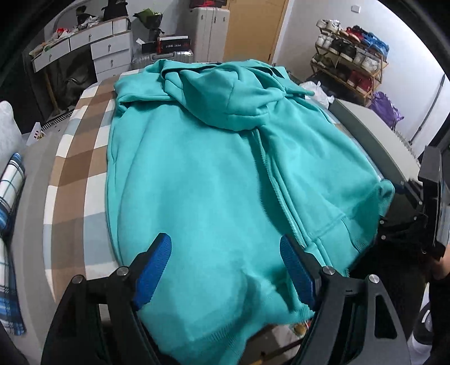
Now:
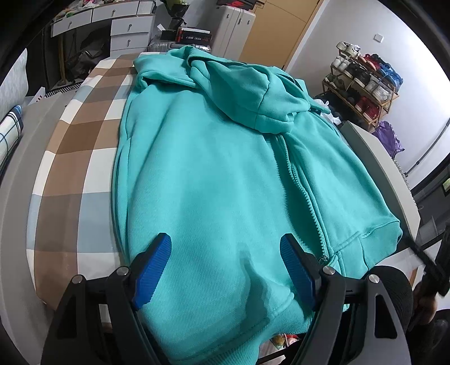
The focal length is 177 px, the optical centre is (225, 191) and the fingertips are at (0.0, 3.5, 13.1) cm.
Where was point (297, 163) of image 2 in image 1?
[271, 154]
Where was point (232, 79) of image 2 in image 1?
[199, 85]
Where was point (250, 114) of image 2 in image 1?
[222, 116]
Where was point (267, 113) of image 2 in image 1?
[236, 111]
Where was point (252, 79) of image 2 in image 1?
[217, 81]
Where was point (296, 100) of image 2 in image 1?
[265, 91]
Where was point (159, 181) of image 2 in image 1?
[140, 200]
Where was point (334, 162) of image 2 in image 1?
[317, 144]
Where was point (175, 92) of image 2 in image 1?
[153, 109]
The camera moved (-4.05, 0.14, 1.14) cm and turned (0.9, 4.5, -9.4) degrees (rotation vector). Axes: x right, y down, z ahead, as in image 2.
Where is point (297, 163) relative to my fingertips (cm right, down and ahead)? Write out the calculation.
Same point in image 1: (271, 154)
Lens distortion: too large to triangulate
Estimated depth ~ 20.6 cm
Right of the camera ~ 9.0 cm
Down from the camera ~ -3.6 cm
Offset = (right, down, depth) - fingertips = (9.0, -3.6, 20.6) - (0.0, 3.5, 13.1) = (9.0, -7.1, 7.5) cm
If I closed now, would that point be between the fingertips? no
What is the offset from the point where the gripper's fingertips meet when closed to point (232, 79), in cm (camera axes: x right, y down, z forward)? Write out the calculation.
Same point in image 1: (199, 85)
Lens distortion: too large to triangulate
Estimated depth ~ 23.6 cm
Right of the camera ~ 1.1 cm
Down from the camera ~ -17.6 cm
Offset = (right, down, depth) - fingertips = (1.1, -17.6, 23.6) - (0.0, 3.5, 13.1) = (1.1, -21.1, 10.5) cm
If I closed now, would that point be between the fingertips? no
